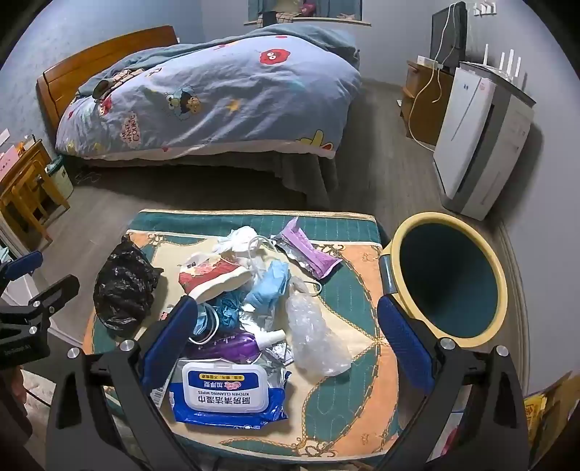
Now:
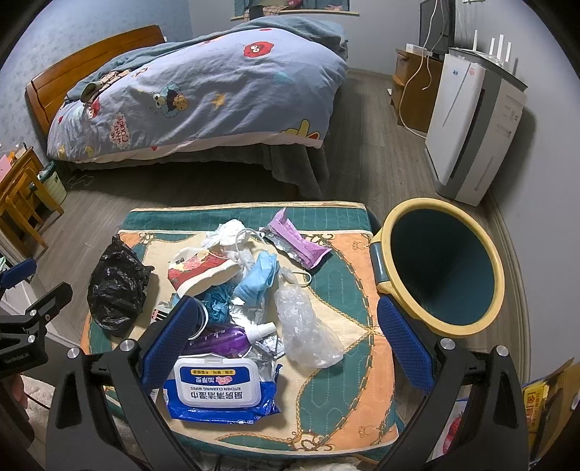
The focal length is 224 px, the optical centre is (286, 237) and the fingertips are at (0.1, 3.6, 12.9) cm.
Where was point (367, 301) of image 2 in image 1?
[375, 312]
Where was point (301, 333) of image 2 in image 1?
[312, 341]
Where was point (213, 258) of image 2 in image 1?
[225, 264]
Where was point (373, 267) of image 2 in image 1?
[382, 280]
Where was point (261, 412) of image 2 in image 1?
[268, 418]
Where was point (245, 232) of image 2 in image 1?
[258, 239]
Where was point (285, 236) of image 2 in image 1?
[297, 245]
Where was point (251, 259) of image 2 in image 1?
[263, 267]
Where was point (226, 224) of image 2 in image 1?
[238, 231]
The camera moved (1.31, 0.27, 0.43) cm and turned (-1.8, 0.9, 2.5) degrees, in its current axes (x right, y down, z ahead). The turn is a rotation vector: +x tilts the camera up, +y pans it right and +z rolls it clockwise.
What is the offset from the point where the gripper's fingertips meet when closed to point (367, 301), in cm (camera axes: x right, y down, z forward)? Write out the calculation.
Match in image 1: (375, 312)
Lens distortion: too large to triangulate
Depth ≈ 28.7 cm
Right of the camera ≈ 11.2 cm
Down from the camera ≈ 8.9 cm
From the fingertips = (right, down, depth) - fingertips = (11.2, 8.9, 28.7) - (0.1, 3.6, 12.9) = (11.1, 5.3, 15.8) cm
Between the fingers? no
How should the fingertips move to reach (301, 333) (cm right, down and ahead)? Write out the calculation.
Match in image 1: (312, 341)
Lens distortion: too large to triangulate
Depth ≈ 22.5 cm
Right of the camera ≈ 1.6 cm
Down from the camera ≈ 10.4 cm
From the fingertips = (right, down, depth) - fingertips = (1.6, 10.4, 22.5) - (0.1, 3.6, 12.9) = (1.5, 6.8, 9.6) cm
Between the fingers? no
